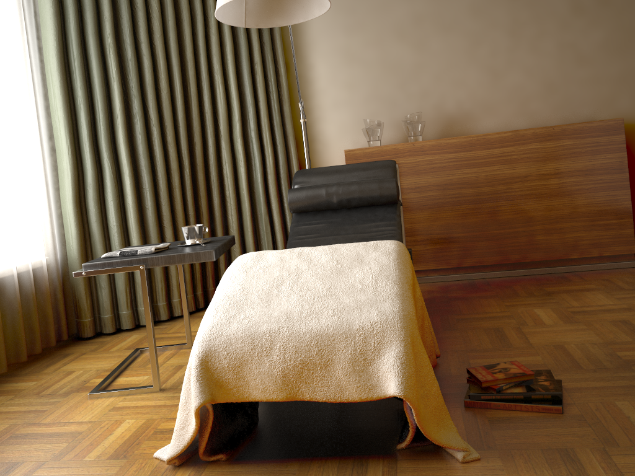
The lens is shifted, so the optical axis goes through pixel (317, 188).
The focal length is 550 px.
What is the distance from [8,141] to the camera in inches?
104

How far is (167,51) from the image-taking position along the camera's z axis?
3330 millimetres

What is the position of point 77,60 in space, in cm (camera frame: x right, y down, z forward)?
(-130, -70, 297)

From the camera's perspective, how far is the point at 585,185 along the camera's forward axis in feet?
10.8

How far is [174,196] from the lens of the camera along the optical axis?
3288mm

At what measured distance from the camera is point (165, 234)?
3.22 m

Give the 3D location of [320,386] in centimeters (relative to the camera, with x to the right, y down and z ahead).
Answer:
(1, 51, 141)

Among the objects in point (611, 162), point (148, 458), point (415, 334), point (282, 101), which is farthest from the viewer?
point (282, 101)

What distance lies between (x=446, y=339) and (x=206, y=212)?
1740mm

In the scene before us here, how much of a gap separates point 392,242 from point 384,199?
2.96 feet

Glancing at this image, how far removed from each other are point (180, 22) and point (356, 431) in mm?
2668

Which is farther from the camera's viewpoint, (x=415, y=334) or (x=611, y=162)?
(x=611, y=162)

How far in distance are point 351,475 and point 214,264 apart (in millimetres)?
2325

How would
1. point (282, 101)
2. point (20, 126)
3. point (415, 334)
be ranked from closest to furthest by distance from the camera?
point (415, 334) → point (20, 126) → point (282, 101)

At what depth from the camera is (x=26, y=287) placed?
2.66m

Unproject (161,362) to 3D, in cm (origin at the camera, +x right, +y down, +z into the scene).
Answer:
(-70, 78, 245)

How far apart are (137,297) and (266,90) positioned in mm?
1578

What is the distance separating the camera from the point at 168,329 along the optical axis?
119 inches

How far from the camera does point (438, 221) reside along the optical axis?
344 cm

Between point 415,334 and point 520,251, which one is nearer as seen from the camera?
point 415,334

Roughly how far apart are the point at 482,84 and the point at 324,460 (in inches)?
116

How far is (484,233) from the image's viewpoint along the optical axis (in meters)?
3.40

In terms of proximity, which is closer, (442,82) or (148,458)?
(148,458)
